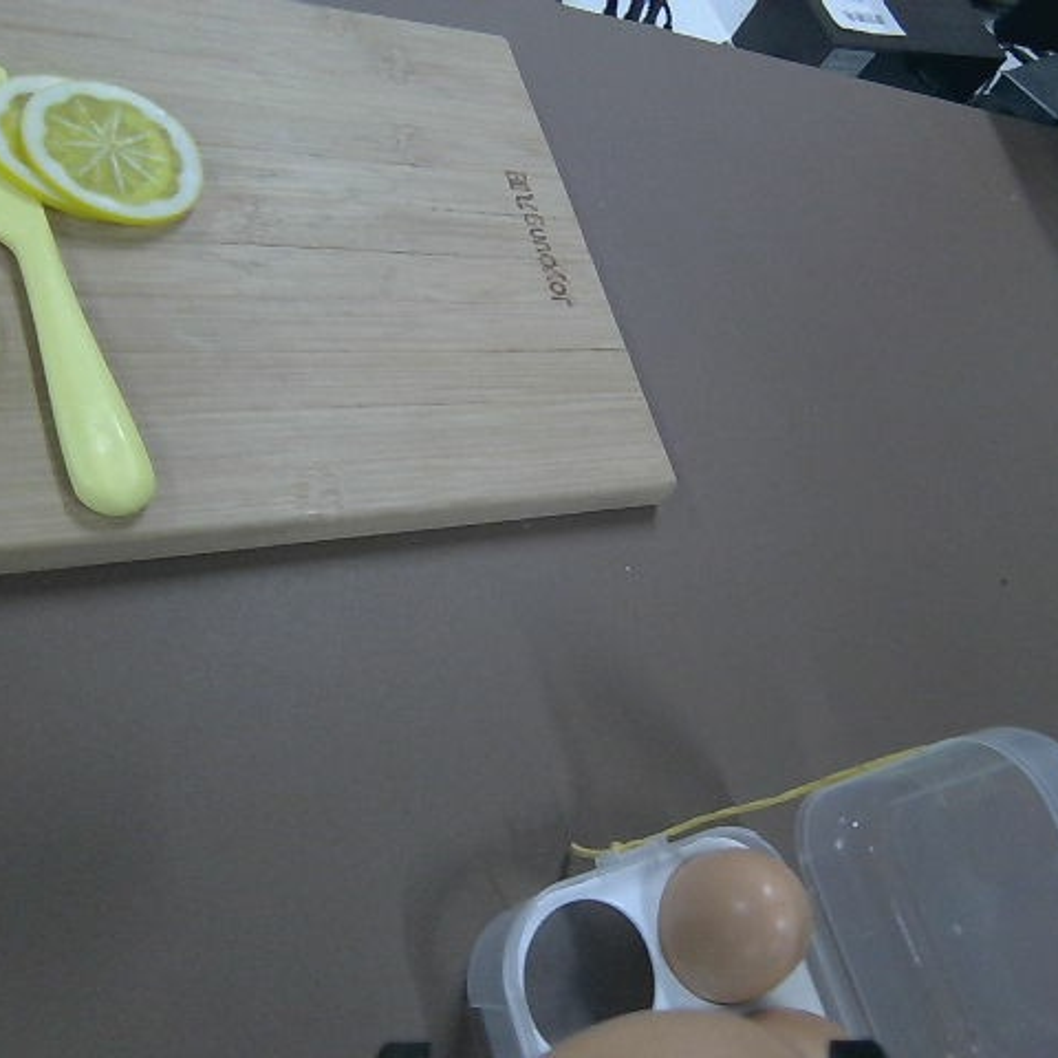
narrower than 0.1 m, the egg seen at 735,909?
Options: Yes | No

Yes

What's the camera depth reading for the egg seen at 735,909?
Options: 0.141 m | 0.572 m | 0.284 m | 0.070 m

0.284 m

